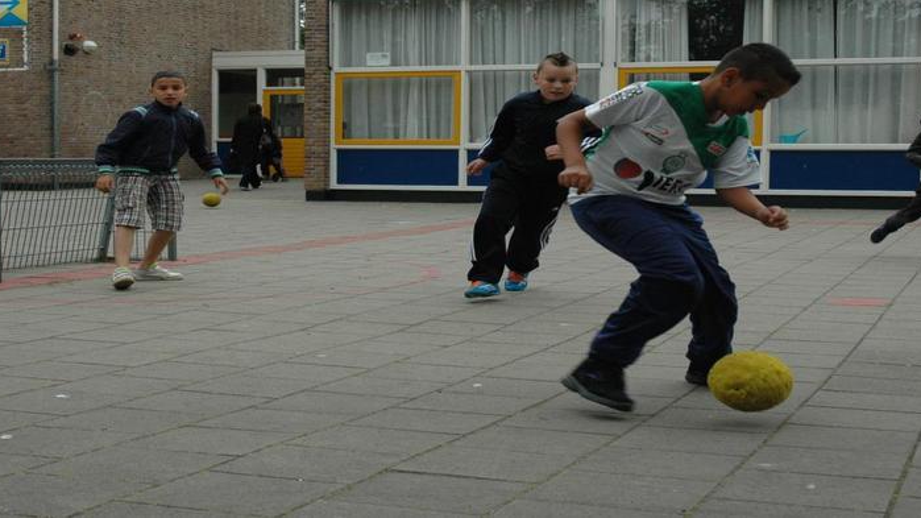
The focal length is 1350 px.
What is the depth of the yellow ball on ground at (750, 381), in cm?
492.6
